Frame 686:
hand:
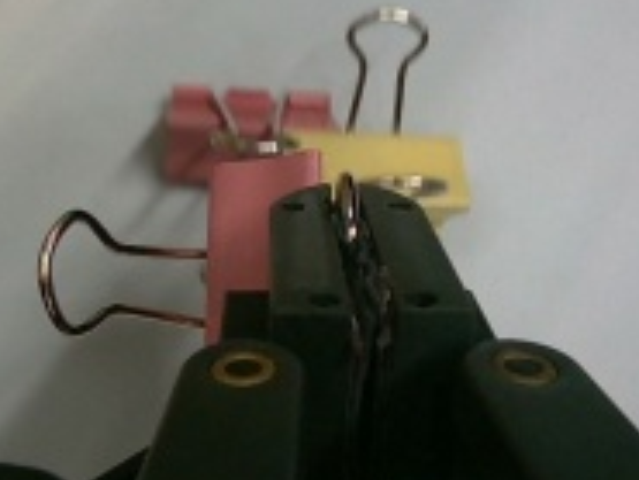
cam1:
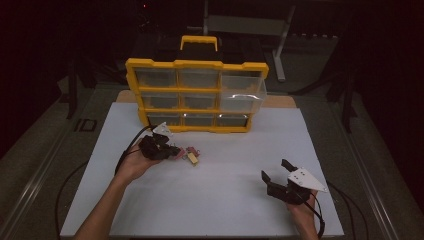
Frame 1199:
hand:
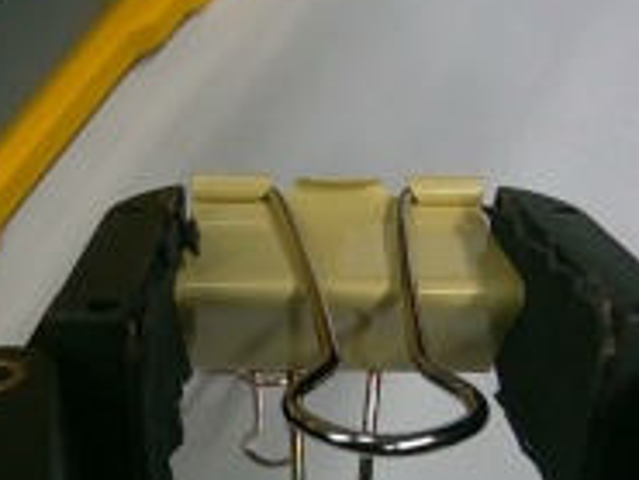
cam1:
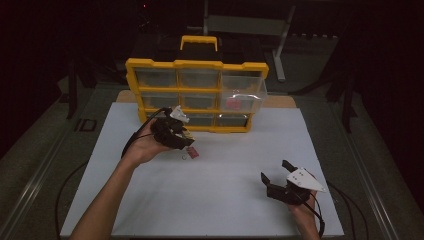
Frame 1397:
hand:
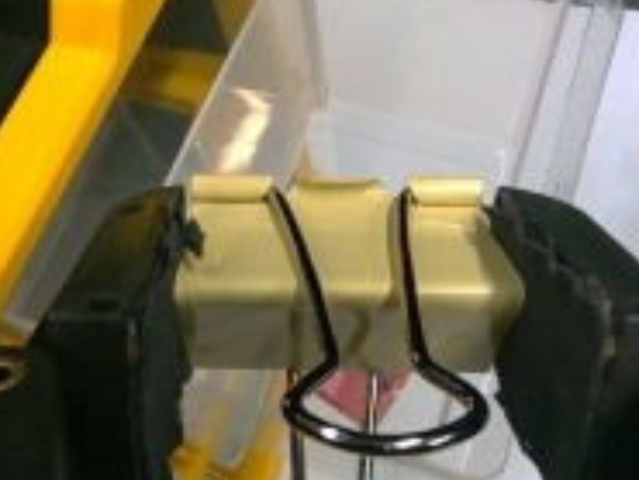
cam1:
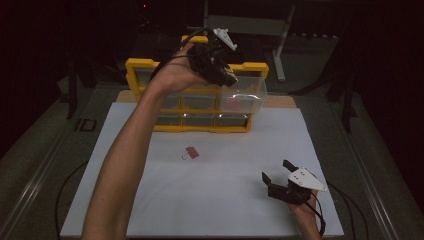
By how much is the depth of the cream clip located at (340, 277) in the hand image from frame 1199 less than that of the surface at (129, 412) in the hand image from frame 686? 81mm
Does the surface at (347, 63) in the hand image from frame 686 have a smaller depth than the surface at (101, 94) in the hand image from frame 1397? no
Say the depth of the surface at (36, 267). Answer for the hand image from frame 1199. 242mm
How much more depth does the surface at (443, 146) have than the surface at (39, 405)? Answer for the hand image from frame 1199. 197mm
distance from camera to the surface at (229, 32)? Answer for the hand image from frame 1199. 274mm
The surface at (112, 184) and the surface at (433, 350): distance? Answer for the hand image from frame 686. 125mm
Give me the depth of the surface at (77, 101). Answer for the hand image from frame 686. 193mm
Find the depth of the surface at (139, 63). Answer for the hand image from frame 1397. 265mm
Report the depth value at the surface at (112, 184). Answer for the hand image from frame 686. 186mm
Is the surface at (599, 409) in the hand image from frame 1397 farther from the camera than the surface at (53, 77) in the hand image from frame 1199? no
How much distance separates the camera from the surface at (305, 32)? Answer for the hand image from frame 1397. 215mm
